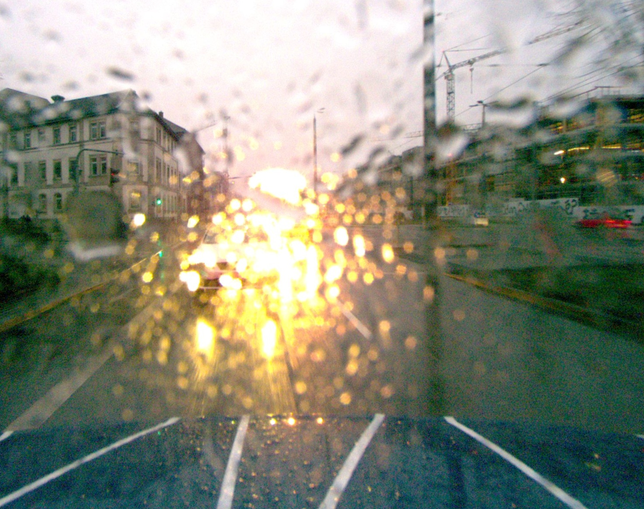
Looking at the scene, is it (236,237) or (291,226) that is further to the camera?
(291,226)

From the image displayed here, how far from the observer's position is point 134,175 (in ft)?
123

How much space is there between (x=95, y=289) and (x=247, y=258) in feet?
13.2

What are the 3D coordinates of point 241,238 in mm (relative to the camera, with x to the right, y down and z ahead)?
(-1514, -295, 7173)

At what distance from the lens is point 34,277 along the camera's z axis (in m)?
7.64

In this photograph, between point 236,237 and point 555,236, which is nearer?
point 236,237

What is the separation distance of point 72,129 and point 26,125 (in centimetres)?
711

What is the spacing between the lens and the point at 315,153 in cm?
4183

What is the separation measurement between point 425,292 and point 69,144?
4365 cm

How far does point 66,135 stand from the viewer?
1507 inches

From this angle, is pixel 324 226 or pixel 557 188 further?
pixel 557 188

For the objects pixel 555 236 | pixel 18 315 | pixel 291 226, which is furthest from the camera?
pixel 291 226

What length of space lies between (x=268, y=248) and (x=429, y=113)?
7.01 meters

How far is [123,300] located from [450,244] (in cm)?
1280

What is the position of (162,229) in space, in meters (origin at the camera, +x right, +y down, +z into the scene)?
(-15.95, -2.36, 37.07)

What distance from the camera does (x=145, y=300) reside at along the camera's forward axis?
7.73 metres

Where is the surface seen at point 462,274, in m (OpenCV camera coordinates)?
(3.31, 0.44, 10.69)

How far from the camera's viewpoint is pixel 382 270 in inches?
451

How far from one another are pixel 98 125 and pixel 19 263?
35602 millimetres

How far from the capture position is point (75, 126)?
1494 inches

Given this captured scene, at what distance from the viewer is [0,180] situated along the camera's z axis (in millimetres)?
41662

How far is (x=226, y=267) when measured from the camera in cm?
719

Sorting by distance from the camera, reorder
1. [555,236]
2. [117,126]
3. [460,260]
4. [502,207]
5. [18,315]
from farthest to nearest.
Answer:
[502,207] → [117,126] → [555,236] → [460,260] → [18,315]
